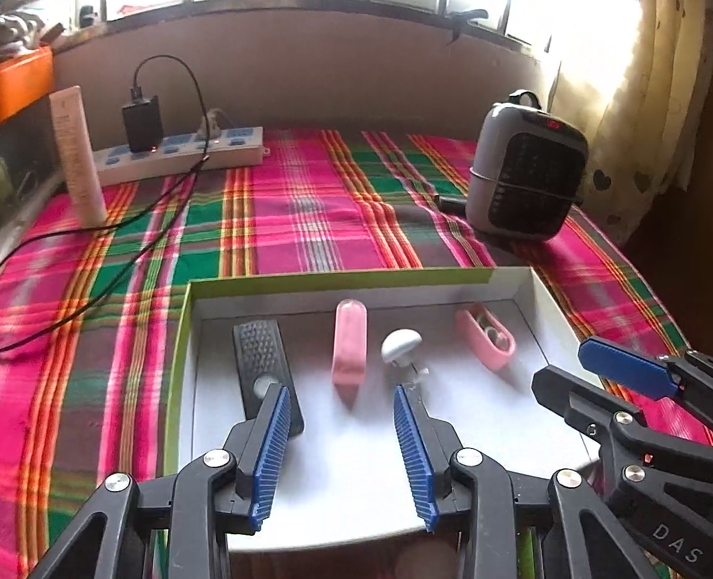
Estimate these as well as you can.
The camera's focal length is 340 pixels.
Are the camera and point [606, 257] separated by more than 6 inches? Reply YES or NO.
YES

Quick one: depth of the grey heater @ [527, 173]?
10.5 inches

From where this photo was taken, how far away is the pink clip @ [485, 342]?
8.0 inches

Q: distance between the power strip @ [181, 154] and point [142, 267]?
6.8 inches

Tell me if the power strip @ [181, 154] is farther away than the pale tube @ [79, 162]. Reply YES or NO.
YES

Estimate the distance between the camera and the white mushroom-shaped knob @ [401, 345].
7.3 inches

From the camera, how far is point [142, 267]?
9.2 inches

